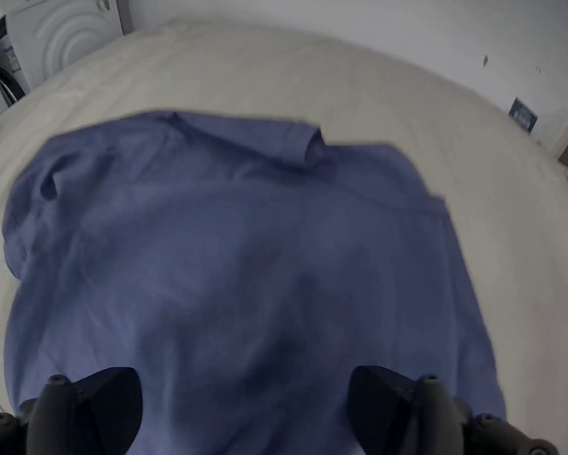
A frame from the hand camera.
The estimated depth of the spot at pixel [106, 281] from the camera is 5.6 inches.
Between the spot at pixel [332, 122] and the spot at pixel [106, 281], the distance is 11.0 inches.
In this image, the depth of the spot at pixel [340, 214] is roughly 7.9 inches.
